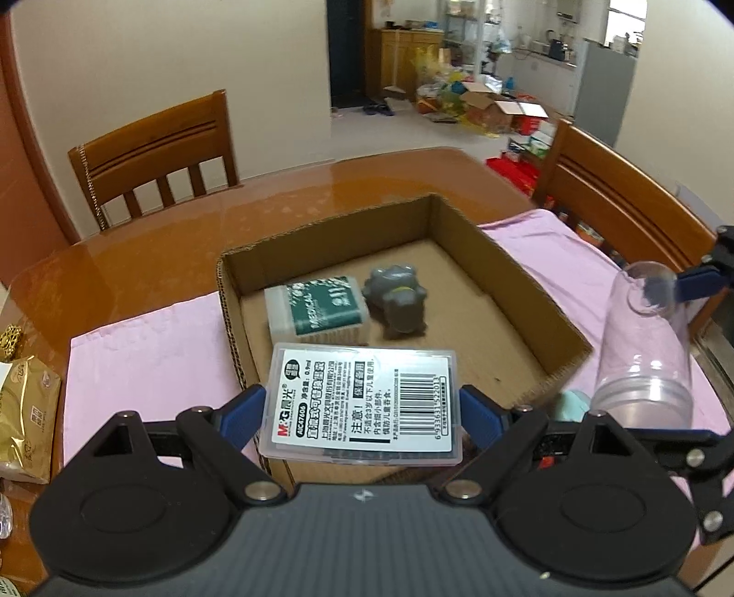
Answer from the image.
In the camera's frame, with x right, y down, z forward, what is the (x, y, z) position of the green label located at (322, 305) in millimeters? (-33, -3, 281)
